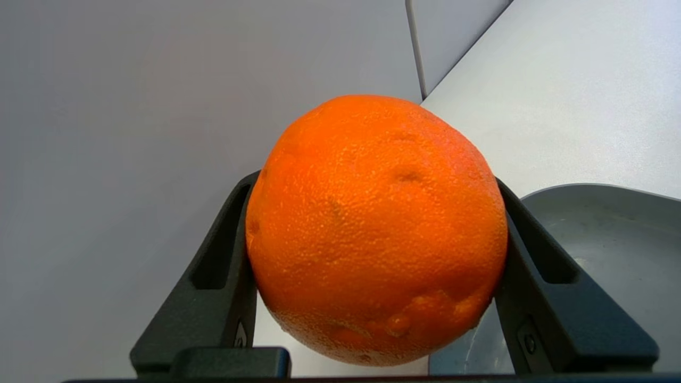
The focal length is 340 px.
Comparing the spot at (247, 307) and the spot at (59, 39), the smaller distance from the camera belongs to the spot at (247, 307).
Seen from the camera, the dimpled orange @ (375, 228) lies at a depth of 6.9 cm.
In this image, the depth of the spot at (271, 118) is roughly 17.4 cm.
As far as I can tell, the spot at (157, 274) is 16.6 cm from the camera.
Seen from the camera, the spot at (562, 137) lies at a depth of 20.7 cm.
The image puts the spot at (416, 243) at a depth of 7.0 cm.
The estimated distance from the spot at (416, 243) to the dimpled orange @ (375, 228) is 0.9 cm.
